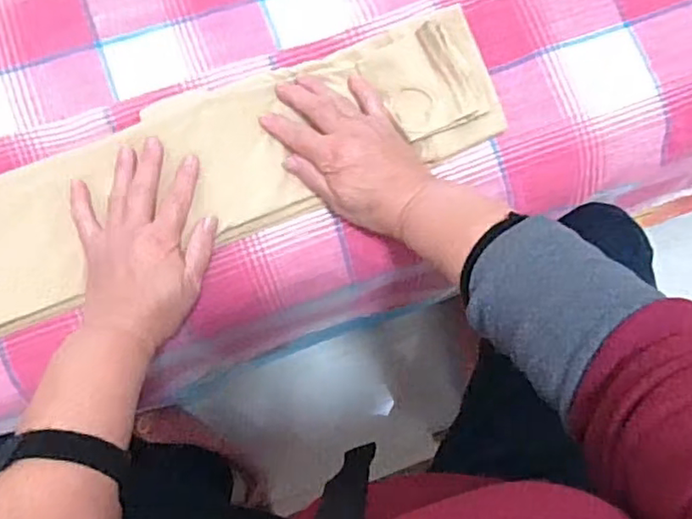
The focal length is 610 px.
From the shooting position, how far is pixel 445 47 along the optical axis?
0.506m

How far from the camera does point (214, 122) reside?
508 millimetres

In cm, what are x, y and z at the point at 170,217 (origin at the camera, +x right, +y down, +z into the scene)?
(-13.2, -3.1, 46.3)

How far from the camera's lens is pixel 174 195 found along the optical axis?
0.465 metres

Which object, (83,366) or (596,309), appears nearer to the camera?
(596,309)

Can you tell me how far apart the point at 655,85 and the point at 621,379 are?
1.107 feet

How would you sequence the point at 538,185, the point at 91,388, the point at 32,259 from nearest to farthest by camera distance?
1. the point at 91,388
2. the point at 32,259
3. the point at 538,185

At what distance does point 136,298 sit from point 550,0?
41.9 centimetres

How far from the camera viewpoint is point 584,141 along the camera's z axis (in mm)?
523

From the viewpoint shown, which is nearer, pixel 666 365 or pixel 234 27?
pixel 666 365

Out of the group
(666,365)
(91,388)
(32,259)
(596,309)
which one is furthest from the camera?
(32,259)

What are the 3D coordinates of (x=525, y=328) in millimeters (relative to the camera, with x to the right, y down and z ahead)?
(105, 41, 359)

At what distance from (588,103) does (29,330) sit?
490 mm

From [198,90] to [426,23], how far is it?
0.193 m

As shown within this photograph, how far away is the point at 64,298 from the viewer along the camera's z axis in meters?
0.480

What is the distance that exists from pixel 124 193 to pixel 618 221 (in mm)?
453

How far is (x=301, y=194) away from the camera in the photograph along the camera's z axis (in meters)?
0.498

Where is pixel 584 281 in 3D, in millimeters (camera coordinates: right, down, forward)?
(132, 13, 340)

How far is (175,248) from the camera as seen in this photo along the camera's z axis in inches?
18.13

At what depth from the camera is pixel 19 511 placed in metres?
0.311

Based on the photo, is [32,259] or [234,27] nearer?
[32,259]

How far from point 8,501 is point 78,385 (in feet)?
0.282

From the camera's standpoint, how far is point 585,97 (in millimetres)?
522
